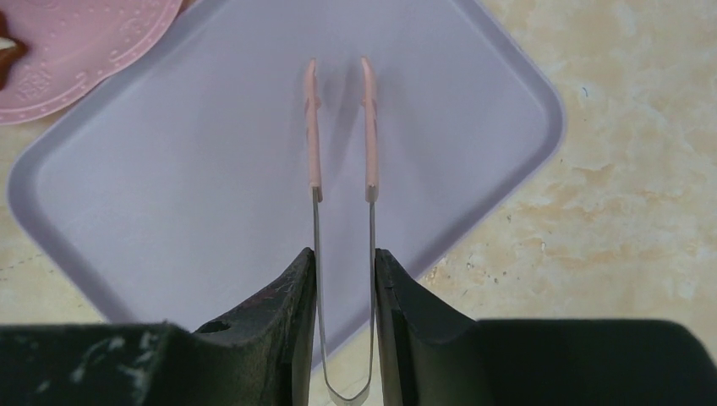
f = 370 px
the depth at pixel column 680, row 265 (centimetres)? Don't use digits.

twenty-five centimetres

Compute the depth of pixel column 101, row 198 in camera coordinates. Answer in centimetres. Don't use digits.

twenty-three centimetres

How far back from the lens is pixel column 291, row 337 (centimetres)? Don't use digits.

eight centimetres

